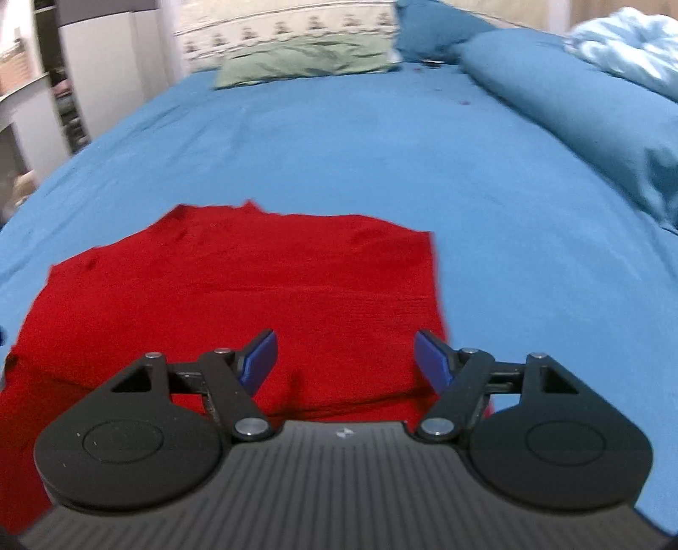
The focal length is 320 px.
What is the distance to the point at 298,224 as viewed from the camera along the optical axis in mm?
288

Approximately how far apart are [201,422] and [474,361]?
0.257ft

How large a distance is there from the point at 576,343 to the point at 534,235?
0.14 meters

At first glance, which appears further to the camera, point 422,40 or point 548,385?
point 422,40

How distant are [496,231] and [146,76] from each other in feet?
5.32

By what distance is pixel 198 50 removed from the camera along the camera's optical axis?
1056 mm

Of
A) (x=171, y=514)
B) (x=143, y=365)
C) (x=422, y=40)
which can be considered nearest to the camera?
(x=171, y=514)

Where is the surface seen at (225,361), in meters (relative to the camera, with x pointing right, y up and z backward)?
(-0.039, -0.029, -0.096)

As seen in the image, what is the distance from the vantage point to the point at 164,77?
119.6 centimetres

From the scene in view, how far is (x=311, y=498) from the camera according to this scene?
0.137 ft

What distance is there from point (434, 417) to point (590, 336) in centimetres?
22.1

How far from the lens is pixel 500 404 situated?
0.15 m

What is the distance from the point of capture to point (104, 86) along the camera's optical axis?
82.3cm

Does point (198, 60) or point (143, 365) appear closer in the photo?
point (143, 365)

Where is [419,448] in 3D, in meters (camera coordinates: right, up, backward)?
(0.015, -0.034, -0.053)

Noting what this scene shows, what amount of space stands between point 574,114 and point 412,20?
3.168 ft

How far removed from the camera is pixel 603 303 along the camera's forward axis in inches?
8.38

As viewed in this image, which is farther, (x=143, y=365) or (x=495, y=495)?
(x=143, y=365)

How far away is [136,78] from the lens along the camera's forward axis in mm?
1002

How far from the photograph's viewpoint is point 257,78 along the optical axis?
2.791 feet

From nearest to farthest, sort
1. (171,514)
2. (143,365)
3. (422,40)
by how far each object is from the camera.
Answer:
(171,514), (143,365), (422,40)

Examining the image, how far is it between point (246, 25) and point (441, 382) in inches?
59.53

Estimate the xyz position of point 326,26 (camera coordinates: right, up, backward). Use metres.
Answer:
(-0.071, 1.045, -1.035)
